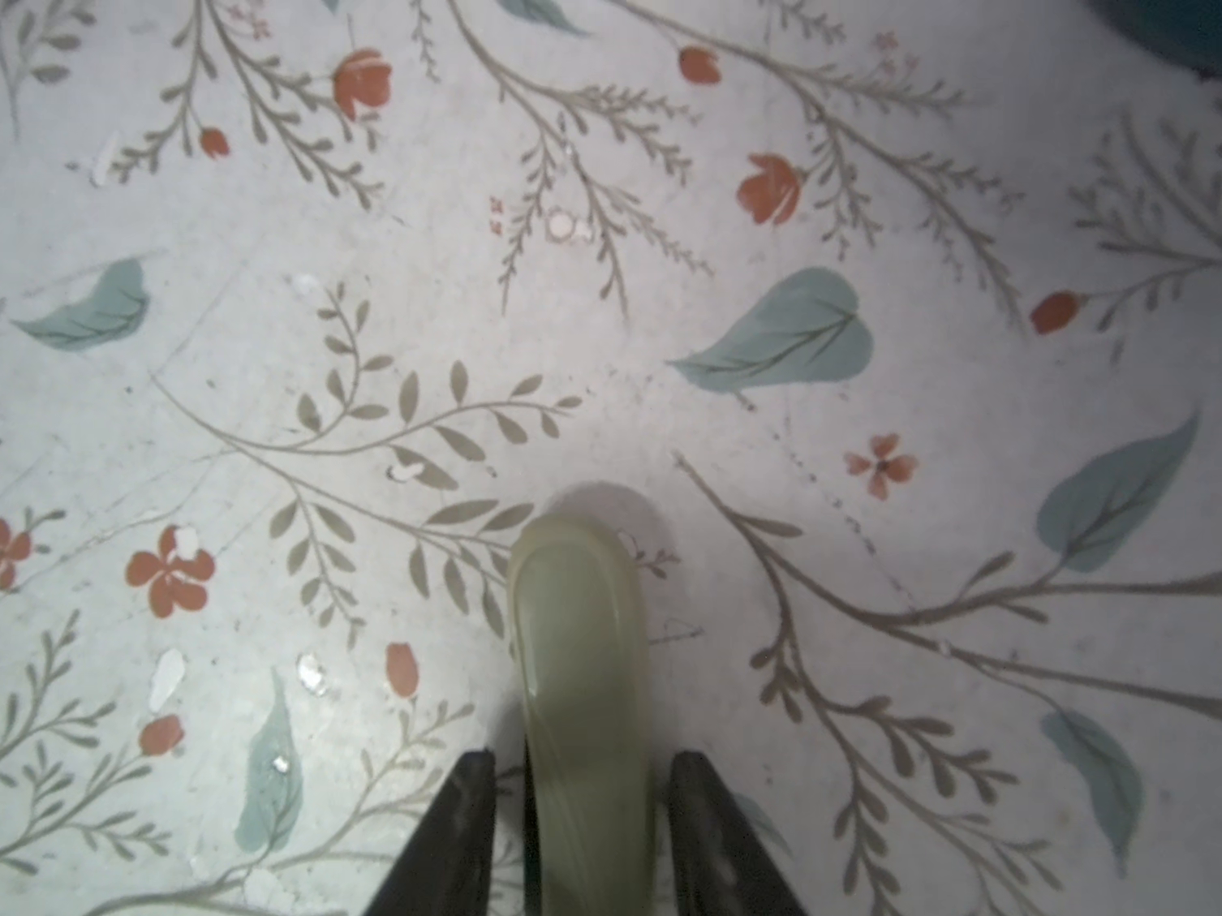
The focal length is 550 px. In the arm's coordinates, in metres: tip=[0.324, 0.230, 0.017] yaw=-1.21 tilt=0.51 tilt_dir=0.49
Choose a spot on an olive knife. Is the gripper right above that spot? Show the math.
Olive knife: pixel (580, 642)
Where the gripper would land: (583, 786)
Error right in the picture ≈ -0.001 m
Error up in the picture ≈ 0.024 m
Picture right, in the arm's axes = (cos(yaw), sin(yaw)) = (cos(-1.21), sin(-1.21)) = (0.353, -0.936)
Picture up, in the arm's axes = (-sin(yaw), cos(yaw)) = (0.936, 0.353)
Move = error right · picture right + error up · picture up = -0.001 · (0.353, -0.936) + 0.024 · (0.936, 0.353) = (0.022, 0.009) m
New position = tip + move = (0.324, 0.230) + (0.022, 0.009) = (0.346, 0.239) m
Length of the move = √(0.022² + 0.009²) = 0.024 m
Lined up (within 0.02 m)? 0.024 ≥ 0.02, so no
